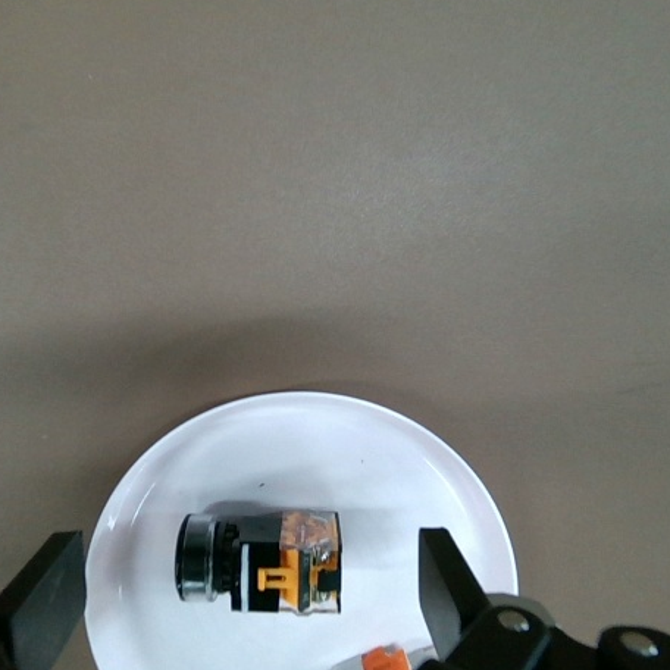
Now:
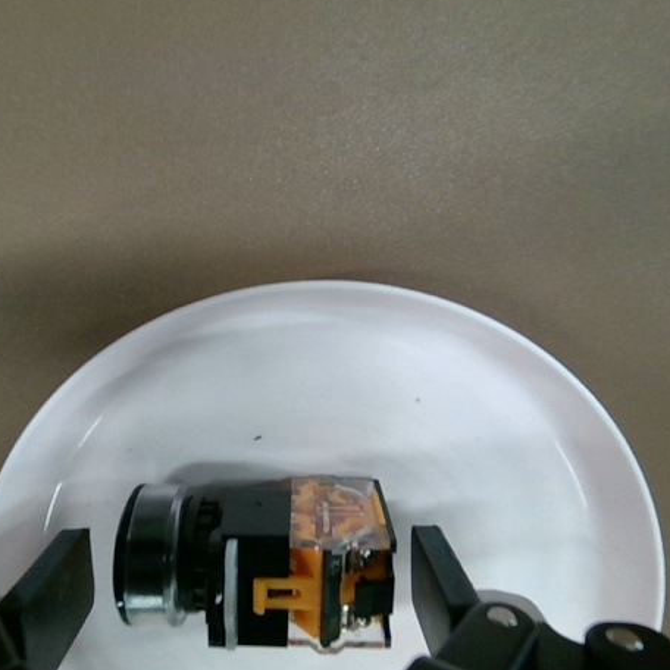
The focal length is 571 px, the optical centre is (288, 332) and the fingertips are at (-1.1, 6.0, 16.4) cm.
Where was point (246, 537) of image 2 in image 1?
[253, 543]
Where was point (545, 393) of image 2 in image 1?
[441, 460]
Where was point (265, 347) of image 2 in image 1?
[267, 428]
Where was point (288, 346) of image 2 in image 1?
[282, 427]
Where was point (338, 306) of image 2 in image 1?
[312, 404]
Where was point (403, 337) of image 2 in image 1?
[354, 423]
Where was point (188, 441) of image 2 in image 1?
[218, 487]
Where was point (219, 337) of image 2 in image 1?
[238, 422]
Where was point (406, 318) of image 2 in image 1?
[355, 412]
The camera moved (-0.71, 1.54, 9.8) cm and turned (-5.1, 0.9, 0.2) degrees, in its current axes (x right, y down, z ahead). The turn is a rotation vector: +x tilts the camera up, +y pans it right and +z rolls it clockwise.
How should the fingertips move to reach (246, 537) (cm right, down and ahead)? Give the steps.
In image 1: (253, 543)
Lens distortion: small
Without the rotation = (253, 543) rotated by (5.1, -0.9, -0.2) degrees = (246, 487)
Disparity in y = 487 - 537 = -50 px
Pixels from centre = 487 - 332 = 155 px
Depth = (focal length * move down - pixels from centre * move ahead) / disparity = (571 * 1.54 - 155 * 9.8) / (-50) = (879.34 - 1519) / (-50) = -639.66 / (-50) = 12.8 cm
Right of the camera = (x - centre x) * depth / focal length = (246 - 288) * 12.8 / 571 = -0.9 cm
Down from the camera = (y - centre y) * depth / focal length = (537 - 332) * 12.8 / 571 = 4.6 cm
Offset = (right, down, depth) - fingertips = (-0.9, 4.6, 12.8) - (-1.1, 6.0, 16.4) = (0.2, -1.4, -3.6) cm
Between the fingers? maybe
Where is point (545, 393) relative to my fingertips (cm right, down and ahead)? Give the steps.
In image 1: (441, 460)
Lens distortion: small
Without the rotation = (441, 460) rotated by (5.1, -0.9, -0.2) degrees = (429, 407)
Disparity in x = 429 - 545 = -116 px
Pixels from centre = 429 - 288 = 141 px
Depth = (focal length * move right - pixels from centre * move ahead) / disparity = (571 * (-0.71) - 141 * 9.8) / (-116) = (-405.41 - 1381.8) / (-116) = -1787.21 / (-116) = 15.4 cm
Right of the camera = (x - centre x) * depth / focal length = (545 - 288) * 15.4 / 571 = 6.9 cm
Down from the camera = (y - centre y) * depth / focal length = (393 - 332) * 15.4 / 571 = 1.6 cm
Offset = (right, down, depth) - fingertips = (6.9, 1.6, 15.4) - (-1.1, 6.0, 16.4) = (8.0, -4.4, -1.0) cm
Between the fingers? no
